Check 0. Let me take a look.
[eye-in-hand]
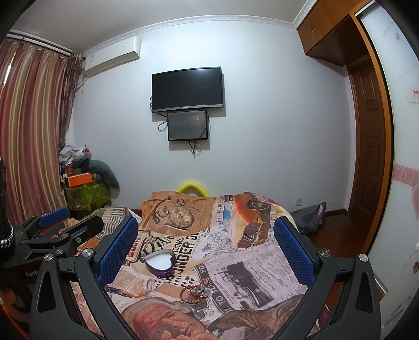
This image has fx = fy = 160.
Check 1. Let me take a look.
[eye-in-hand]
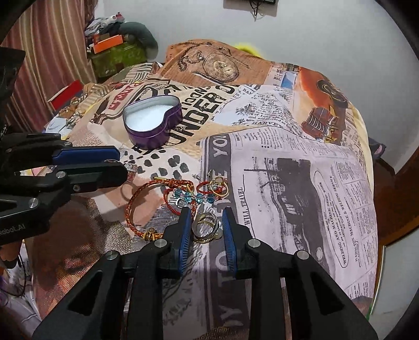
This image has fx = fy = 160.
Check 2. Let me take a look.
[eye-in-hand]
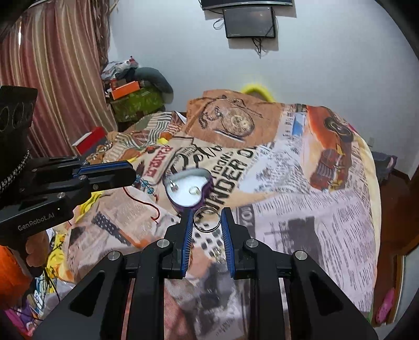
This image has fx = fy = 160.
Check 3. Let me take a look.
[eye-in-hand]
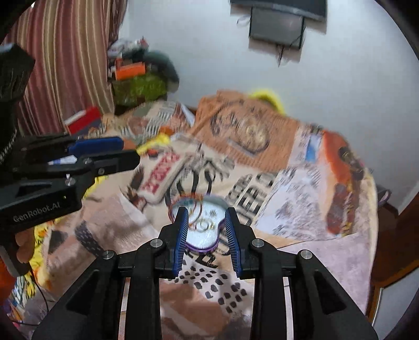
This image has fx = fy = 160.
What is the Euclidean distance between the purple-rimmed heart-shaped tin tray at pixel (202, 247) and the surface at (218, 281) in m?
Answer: 0.06 metres
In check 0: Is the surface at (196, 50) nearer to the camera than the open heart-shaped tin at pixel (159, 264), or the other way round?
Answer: the open heart-shaped tin at pixel (159, 264)
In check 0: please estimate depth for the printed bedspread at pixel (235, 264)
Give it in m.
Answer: 0.41 metres
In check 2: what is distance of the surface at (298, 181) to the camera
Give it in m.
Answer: 0.29 metres
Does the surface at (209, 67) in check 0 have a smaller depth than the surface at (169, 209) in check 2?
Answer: no
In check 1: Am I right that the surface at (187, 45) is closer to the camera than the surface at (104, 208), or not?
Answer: no
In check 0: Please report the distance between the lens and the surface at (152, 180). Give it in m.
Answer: 1.73 metres
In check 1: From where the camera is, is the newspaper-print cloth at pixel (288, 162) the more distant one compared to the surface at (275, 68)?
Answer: no
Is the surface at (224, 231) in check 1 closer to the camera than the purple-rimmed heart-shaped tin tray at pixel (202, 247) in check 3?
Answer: yes
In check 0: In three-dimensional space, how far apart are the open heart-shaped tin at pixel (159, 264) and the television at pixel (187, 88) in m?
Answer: 1.52 metres
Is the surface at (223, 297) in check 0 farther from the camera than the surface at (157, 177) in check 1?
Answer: yes
